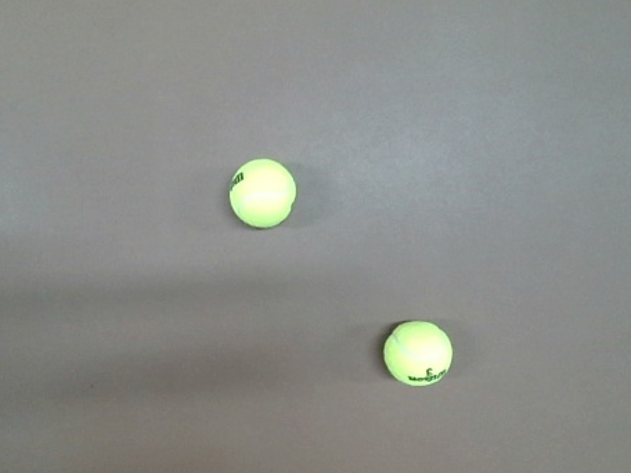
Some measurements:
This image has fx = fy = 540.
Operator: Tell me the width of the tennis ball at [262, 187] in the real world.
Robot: Around 6.4cm, I'd say.
